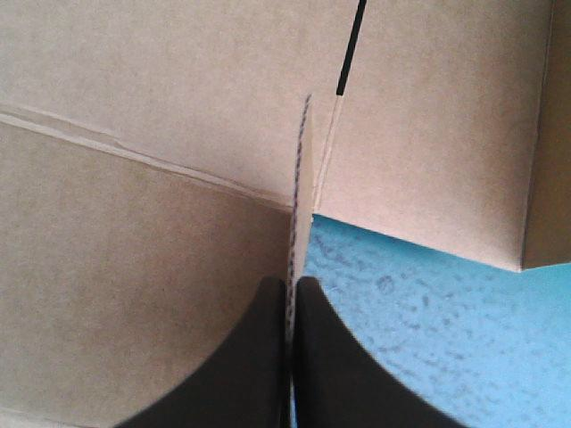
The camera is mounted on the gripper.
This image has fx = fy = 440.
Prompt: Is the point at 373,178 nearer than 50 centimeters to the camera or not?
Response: Yes.

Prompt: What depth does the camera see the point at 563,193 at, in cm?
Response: 22.6 centimeters.

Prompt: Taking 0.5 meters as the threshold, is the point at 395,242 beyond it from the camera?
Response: No.

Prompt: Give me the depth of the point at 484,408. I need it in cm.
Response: 23.3 centimeters.

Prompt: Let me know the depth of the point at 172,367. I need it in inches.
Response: 7.5 inches.

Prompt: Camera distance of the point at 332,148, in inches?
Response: 9.0 inches.

